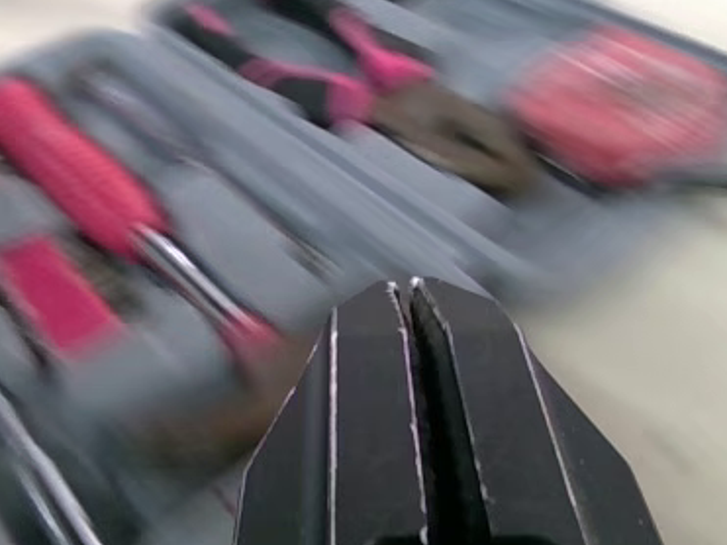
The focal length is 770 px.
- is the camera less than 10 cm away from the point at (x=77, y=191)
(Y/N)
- N
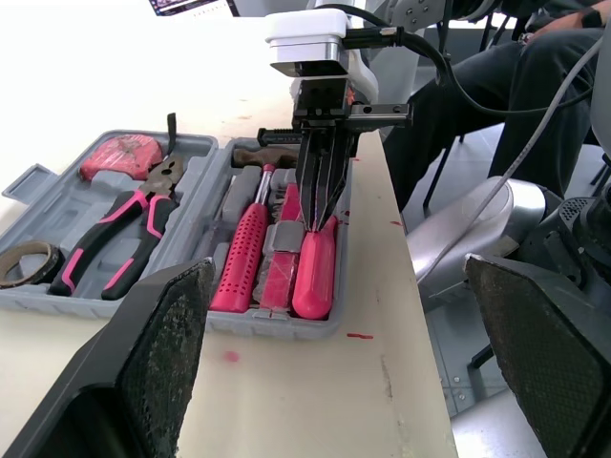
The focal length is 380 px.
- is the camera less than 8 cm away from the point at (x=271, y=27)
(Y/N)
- N
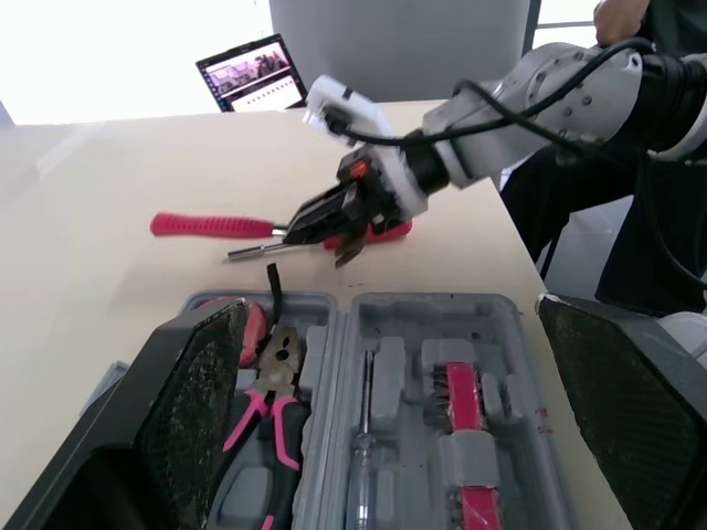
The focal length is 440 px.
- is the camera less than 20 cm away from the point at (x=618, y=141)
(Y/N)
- N
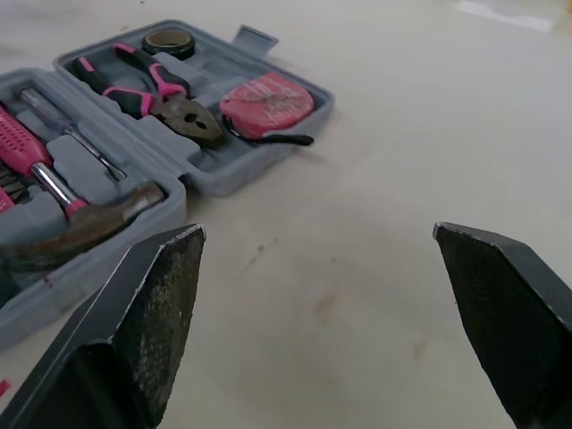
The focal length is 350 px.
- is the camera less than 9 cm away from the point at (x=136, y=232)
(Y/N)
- N
